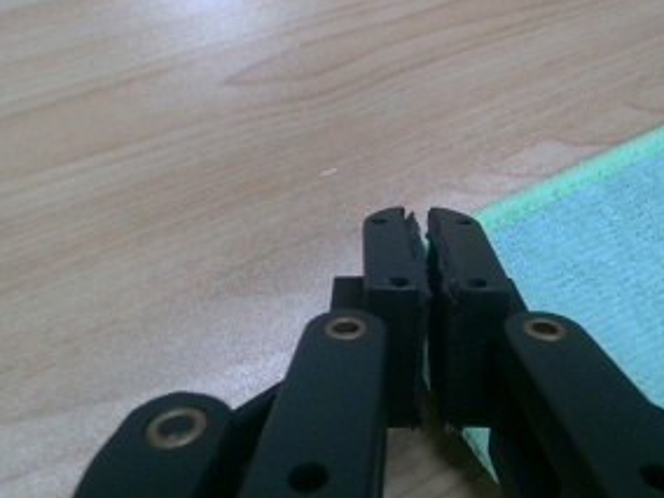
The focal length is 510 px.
<question>How far back from the lens is the green hem at [602, 169]? Answer in a sentence.</question>
<answer>In this image, the depth of the green hem at [602, 169] is roughly 131mm.</answer>
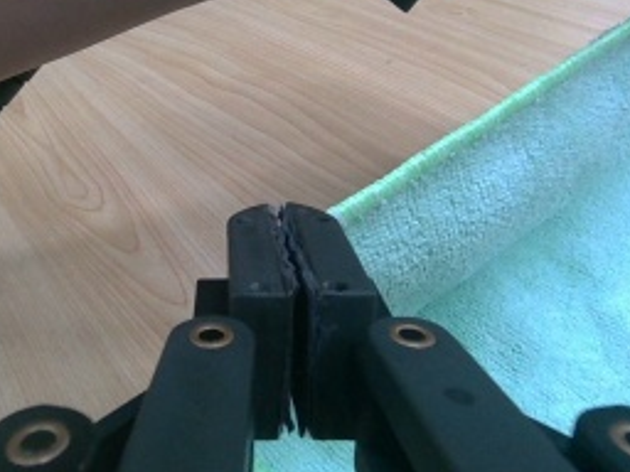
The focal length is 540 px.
<question>How far back from the lens is point [18, 161]? Answer in a sentence.</question>
<answer>In this image, the depth of point [18, 161] is roughly 275mm.</answer>
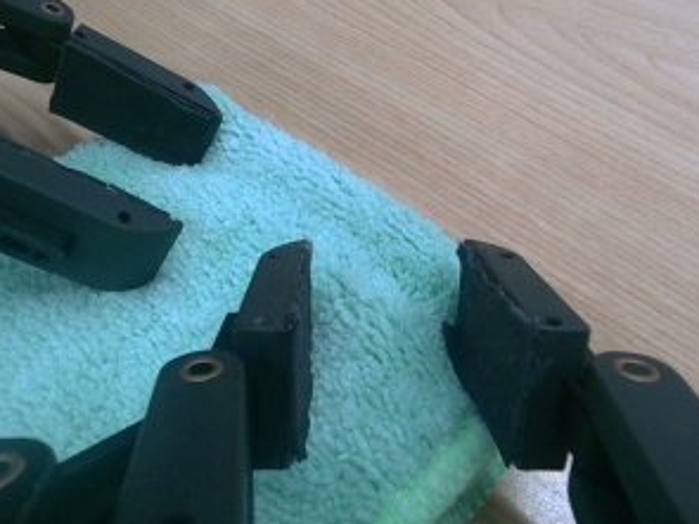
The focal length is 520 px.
<question>How far back from the lens is point [276, 179]? Answer in a sentence.</question>
<answer>In this image, the depth of point [276, 179] is roughly 120mm.</answer>
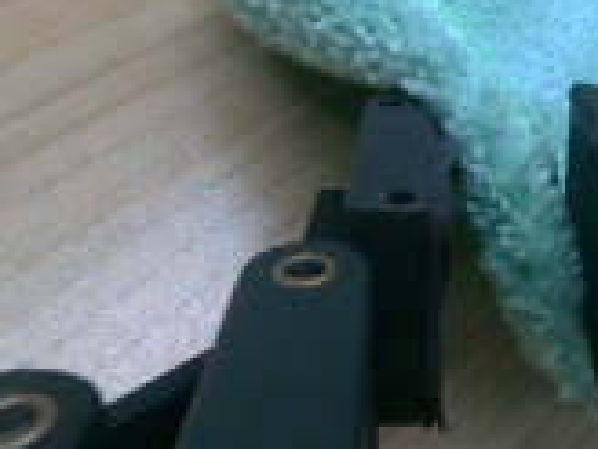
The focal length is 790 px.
<question>How far back from the lens is point [464, 264]? Answer in a sentence.</question>
<answer>In this image, the depth of point [464, 264] is roughly 119mm.</answer>
